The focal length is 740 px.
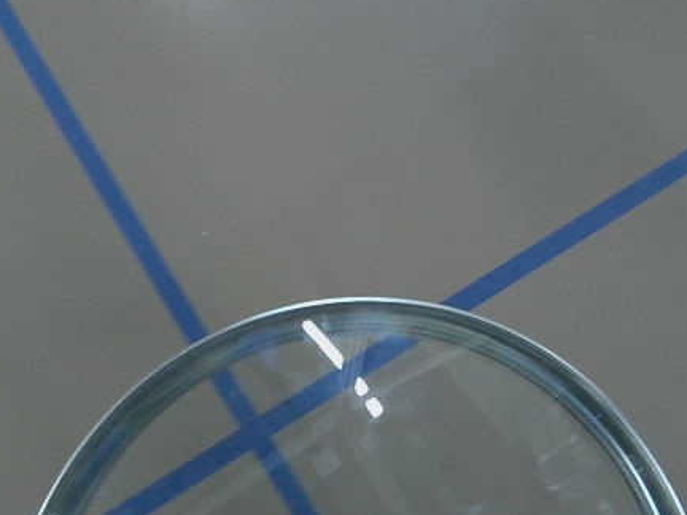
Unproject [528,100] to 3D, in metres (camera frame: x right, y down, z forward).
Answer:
(0.087, -0.074, 0.349)

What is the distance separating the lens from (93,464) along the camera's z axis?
0.21 meters

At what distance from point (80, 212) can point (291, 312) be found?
16.5 centimetres

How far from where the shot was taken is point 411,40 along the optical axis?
35.5 centimetres

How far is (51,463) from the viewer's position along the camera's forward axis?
31.9cm

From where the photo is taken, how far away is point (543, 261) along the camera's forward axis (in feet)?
1.10

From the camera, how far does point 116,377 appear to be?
1.067ft

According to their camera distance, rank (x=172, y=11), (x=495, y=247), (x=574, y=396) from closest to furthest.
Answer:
1. (x=574, y=396)
2. (x=495, y=247)
3. (x=172, y=11)

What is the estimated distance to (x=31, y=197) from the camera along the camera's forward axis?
13.42 inches

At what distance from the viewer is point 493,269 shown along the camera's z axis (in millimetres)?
334

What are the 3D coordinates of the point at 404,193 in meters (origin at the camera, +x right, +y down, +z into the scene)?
(0.028, -0.030, 0.341)

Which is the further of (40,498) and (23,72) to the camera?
(23,72)

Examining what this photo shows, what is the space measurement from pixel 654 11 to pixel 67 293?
0.31 metres

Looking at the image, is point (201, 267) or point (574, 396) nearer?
point (574, 396)

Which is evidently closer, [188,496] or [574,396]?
[574,396]

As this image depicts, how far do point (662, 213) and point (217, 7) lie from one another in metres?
0.23

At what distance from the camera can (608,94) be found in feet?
1.15

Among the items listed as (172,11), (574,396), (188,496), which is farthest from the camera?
(172,11)

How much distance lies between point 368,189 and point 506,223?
2.56 inches

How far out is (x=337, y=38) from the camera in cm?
35.5

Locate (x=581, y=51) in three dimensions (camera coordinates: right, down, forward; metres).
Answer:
(0.113, -0.098, 0.353)

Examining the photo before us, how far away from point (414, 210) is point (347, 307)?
127 millimetres

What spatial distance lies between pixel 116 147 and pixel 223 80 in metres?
0.06
